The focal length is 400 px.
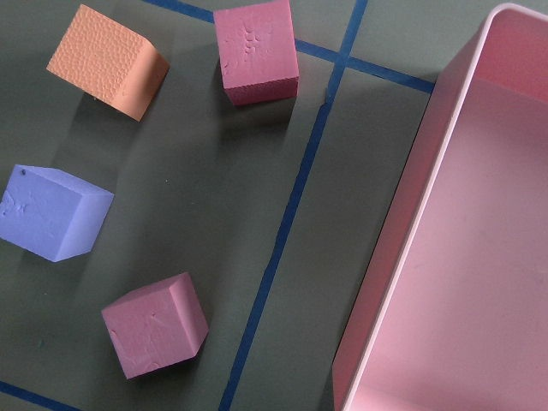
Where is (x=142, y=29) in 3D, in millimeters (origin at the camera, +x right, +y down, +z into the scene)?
(-123, -162, 367)

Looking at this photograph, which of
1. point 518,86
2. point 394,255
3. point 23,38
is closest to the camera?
point 394,255

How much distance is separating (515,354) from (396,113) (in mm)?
246

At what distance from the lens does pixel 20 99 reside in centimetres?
37.2

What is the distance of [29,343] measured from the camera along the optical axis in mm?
378

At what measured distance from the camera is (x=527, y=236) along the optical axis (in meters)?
0.36

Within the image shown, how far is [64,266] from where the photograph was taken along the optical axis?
14.75 inches

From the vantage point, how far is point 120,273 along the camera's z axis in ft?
1.22

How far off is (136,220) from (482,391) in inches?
14.06

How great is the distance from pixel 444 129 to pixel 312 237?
151 millimetres

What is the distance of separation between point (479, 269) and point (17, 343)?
0.44 metres

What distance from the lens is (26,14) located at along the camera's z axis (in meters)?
0.37

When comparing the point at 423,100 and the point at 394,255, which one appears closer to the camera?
the point at 394,255

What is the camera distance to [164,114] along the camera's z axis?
36.8cm

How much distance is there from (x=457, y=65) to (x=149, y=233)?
0.973ft

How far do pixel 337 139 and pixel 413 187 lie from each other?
9.3cm

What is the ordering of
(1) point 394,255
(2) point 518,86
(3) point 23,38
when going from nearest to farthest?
(1) point 394,255
(2) point 518,86
(3) point 23,38

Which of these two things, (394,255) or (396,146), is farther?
(396,146)

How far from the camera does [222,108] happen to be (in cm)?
36.6

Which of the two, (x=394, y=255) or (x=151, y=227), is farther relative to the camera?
(x=151, y=227)

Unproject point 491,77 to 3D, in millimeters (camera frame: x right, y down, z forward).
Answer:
(190, -112, 348)

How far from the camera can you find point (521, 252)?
0.36 meters

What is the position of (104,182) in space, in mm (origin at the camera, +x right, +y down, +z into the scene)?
(-160, -20, 371)
